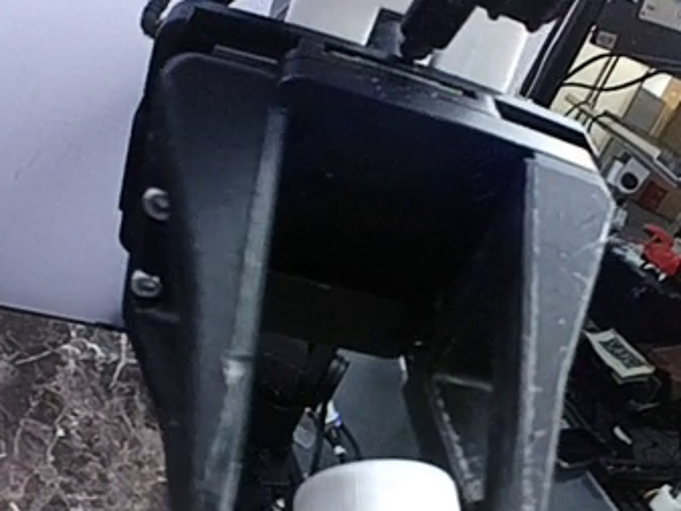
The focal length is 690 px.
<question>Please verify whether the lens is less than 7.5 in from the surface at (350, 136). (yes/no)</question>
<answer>Yes.</answer>
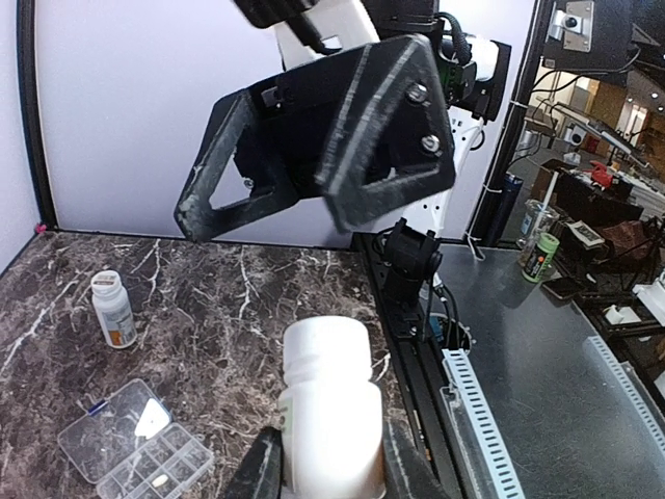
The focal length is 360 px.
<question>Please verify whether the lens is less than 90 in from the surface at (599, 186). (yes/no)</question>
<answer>No.</answer>
